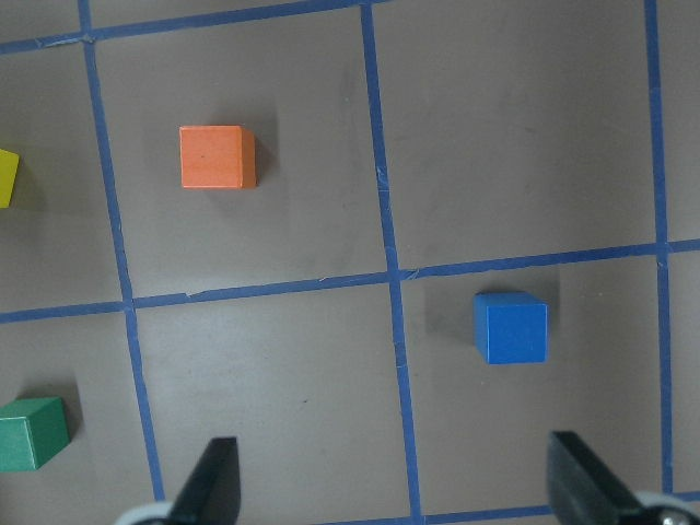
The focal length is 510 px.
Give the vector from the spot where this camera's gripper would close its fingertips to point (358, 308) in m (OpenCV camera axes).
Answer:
(-0.006, -0.016, 0.301)

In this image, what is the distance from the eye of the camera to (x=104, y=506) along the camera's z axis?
0.495 m

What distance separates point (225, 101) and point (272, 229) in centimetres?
11.7

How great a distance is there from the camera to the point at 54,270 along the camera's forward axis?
46.6 cm

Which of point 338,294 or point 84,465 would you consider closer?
point 338,294

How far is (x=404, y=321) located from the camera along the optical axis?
18.15 inches

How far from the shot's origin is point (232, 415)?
478 mm

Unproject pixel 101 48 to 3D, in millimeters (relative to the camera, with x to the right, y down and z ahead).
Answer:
(-217, -185, 438)

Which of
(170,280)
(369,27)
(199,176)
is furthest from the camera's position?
(170,280)

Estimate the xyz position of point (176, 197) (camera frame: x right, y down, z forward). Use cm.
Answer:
(-15.6, -5.8, 45.3)

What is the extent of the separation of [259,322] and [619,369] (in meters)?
0.329

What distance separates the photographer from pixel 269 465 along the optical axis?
0.484 metres

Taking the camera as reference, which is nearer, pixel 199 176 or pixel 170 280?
pixel 199 176

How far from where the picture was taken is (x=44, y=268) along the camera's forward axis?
466mm

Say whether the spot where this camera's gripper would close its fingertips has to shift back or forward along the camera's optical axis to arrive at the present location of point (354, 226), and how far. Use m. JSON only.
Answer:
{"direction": "forward", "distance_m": 0.291}

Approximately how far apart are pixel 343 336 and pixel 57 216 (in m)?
0.281

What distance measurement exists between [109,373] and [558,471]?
44.5 cm

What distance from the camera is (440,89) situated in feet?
1.421

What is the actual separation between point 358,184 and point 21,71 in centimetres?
31.1

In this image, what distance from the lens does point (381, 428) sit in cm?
47.5

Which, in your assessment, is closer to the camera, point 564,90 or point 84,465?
point 564,90

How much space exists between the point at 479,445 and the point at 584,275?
183mm

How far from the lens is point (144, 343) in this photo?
0.472m

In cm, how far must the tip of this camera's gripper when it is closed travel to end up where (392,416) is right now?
32.6

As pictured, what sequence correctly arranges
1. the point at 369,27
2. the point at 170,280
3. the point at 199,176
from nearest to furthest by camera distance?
the point at 199,176 < the point at 369,27 < the point at 170,280

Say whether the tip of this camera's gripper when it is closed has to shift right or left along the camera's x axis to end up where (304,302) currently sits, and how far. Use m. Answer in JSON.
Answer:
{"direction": "left", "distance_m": 0.055}

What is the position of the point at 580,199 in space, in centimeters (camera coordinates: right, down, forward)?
(19.8, -5.5, 44.1)
